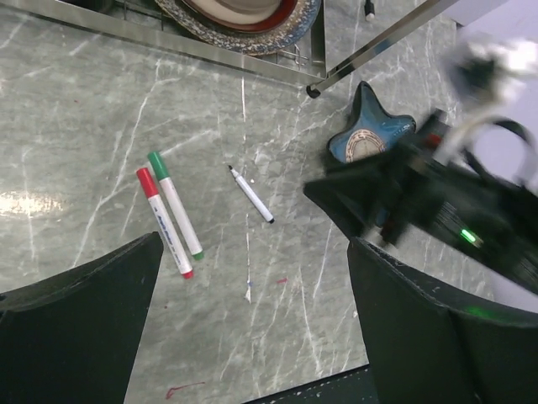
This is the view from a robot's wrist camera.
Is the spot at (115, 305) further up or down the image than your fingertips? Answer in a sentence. The spot at (115, 305) is further down in the image.
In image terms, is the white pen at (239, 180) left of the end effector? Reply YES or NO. YES
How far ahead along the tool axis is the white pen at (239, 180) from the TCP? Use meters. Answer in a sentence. In the gripper's forward direction, the gap from the tips to the white pen at (239, 180) measures 0.193 m.
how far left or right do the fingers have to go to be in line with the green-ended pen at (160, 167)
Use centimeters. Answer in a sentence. The lateral move that lines the hand up with the green-ended pen at (160, 167) is 10.9 cm left.
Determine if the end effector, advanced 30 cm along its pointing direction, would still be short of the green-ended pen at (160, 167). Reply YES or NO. NO
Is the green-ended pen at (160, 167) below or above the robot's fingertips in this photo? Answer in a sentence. In the photo, the green-ended pen at (160, 167) is above the robot's fingertips.
